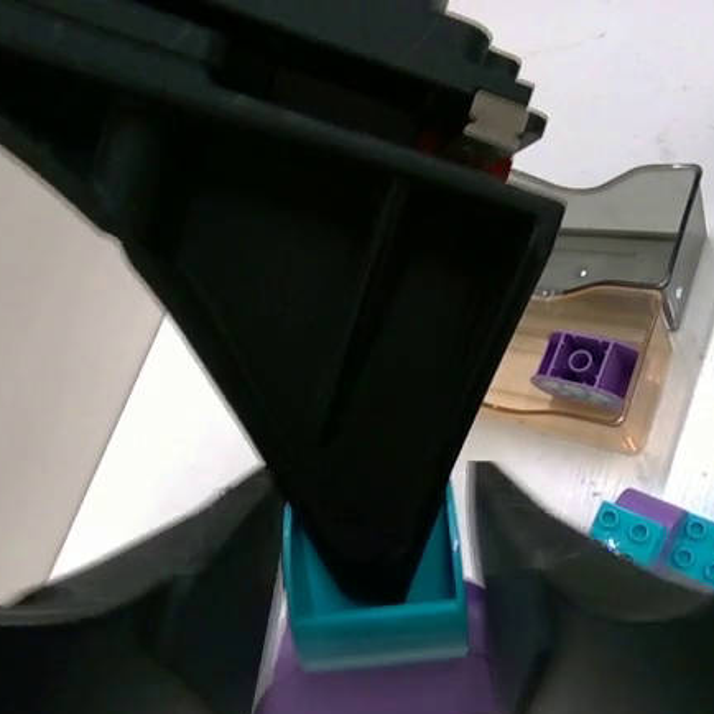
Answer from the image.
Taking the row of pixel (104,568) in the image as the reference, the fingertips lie above it.
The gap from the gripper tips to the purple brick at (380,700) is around 0.05 meters.
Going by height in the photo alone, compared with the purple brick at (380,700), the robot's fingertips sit higher.
